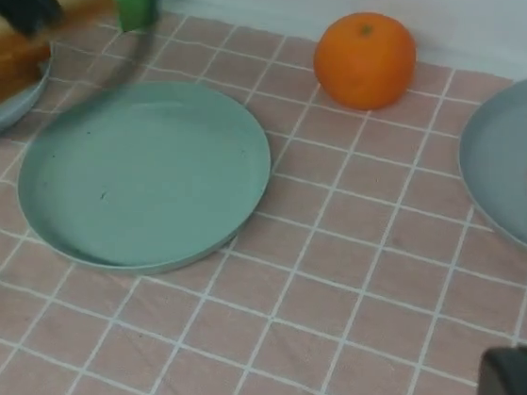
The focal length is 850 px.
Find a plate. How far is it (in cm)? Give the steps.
Position in the image: (148, 162)
Opposite edges: (29, 223), (264, 133)
Apparent span = √((264 − 29)² + (223 − 133)²) = 252 px
Physical span ≈ 18.7 cm
Distance from the camera = focal length × physical span ÷ apparent span = 850 × 18.7 ÷ 252 = 63.1 cm
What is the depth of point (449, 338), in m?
0.532
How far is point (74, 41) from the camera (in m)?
0.770
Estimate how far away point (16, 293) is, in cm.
58.7
